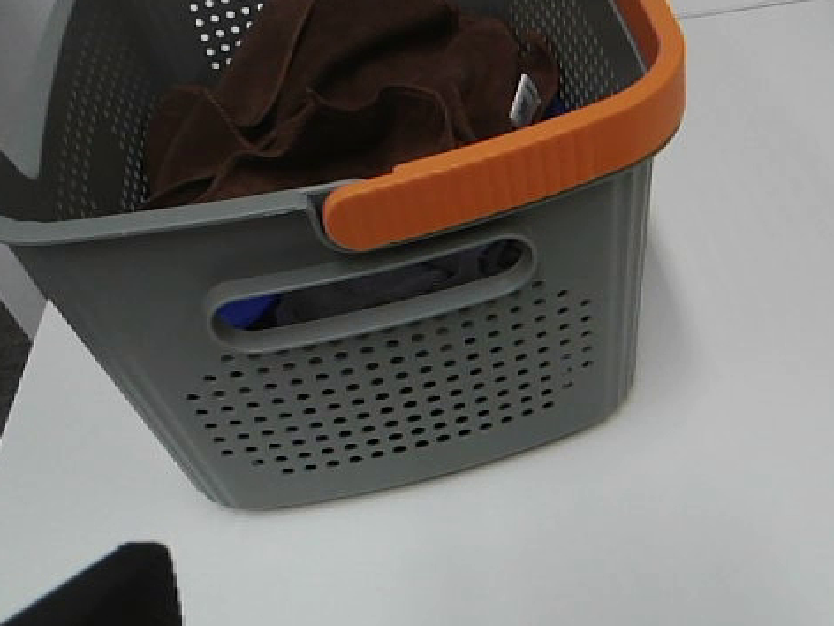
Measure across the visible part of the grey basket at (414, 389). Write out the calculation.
True size ≈ 29.3 cm
Opposite edges: (19, 127), (606, 415)
Size in the image = √((606 - 19)² + (415 - 127)²) = 654 px
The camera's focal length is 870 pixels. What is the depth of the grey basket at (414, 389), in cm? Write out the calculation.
Depth = focal length · true size / size in the image = 870 · 29.3 / 654 = 39.0 cm
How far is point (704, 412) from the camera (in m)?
0.447
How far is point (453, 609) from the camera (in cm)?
38.9
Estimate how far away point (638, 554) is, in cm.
39.8
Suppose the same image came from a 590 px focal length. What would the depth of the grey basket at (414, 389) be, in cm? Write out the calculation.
Depth = focal length · true size / size in the image = 590 · 29.3 / 654 = 26.4 cm
